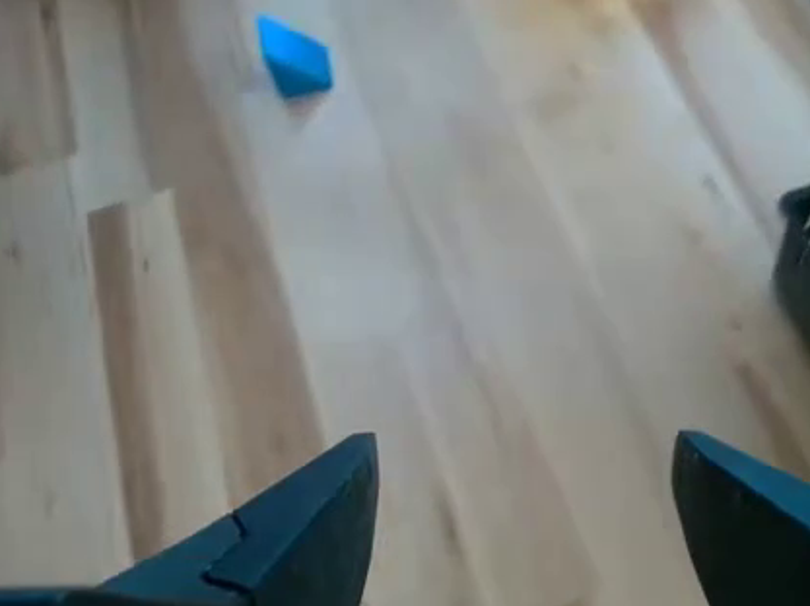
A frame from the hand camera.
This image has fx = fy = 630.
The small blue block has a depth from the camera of 328 mm.
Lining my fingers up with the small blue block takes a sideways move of 105 mm left.
